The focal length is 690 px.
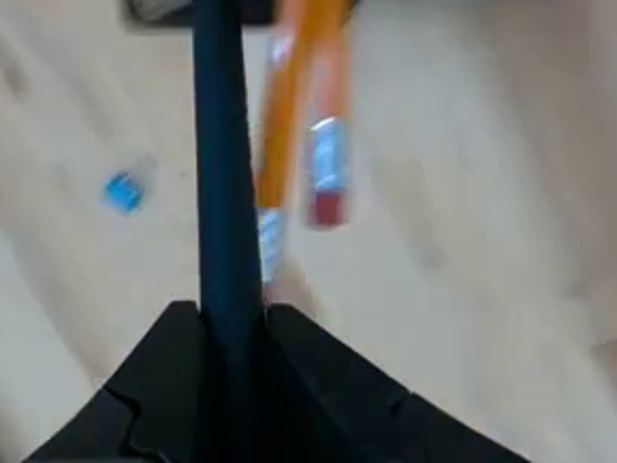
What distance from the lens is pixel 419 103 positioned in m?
0.256

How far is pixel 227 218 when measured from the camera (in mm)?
103

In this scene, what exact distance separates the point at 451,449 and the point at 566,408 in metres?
0.254

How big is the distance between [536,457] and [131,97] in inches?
8.92

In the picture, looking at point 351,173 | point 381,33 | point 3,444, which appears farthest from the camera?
point 3,444

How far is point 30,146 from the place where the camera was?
29.3 cm

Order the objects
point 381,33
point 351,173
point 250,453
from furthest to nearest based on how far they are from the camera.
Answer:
point 351,173
point 381,33
point 250,453

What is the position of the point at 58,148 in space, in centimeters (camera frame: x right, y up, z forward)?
(-11.0, 3.7, 29.1)

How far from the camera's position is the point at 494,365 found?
29.6cm

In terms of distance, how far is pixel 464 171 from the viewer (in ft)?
0.866

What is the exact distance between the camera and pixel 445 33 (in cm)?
24.5

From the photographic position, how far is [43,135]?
0.290 meters

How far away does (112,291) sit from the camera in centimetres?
31.8

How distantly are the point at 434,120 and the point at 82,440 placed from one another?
215 mm

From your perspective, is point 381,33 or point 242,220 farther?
point 381,33

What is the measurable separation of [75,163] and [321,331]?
227mm

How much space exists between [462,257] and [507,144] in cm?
4.7

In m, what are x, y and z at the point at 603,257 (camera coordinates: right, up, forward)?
(0.103, -0.009, 0.269)

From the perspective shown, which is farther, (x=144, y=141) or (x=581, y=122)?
(x=144, y=141)

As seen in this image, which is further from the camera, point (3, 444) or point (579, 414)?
point (3, 444)

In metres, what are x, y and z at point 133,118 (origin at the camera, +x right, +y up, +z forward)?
(-0.073, 0.047, 0.279)

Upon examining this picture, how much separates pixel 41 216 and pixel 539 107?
21.2 centimetres

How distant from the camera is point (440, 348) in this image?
0.977 ft
